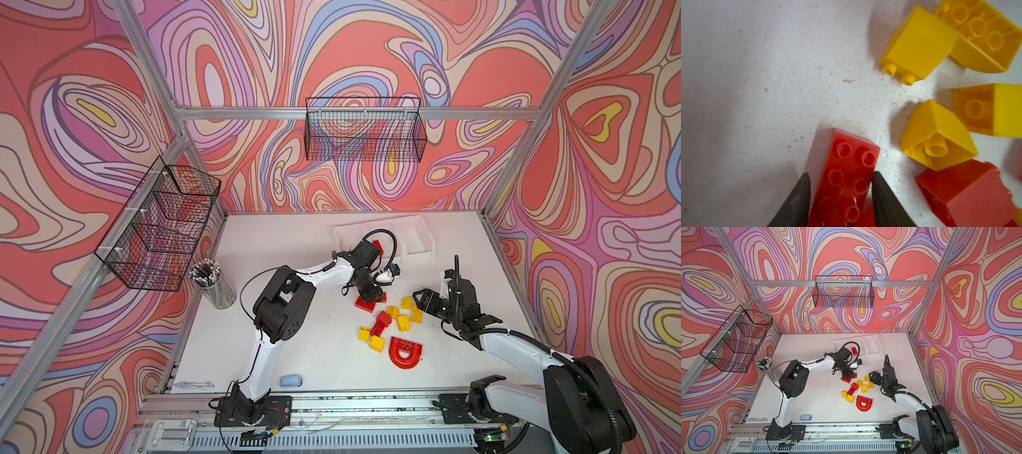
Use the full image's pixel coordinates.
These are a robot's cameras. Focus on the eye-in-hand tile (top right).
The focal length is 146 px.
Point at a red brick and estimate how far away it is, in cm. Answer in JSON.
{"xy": [843, 181], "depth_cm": 9.2}
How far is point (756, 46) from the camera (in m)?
0.109
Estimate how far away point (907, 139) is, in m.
0.110
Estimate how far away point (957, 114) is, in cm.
11.5
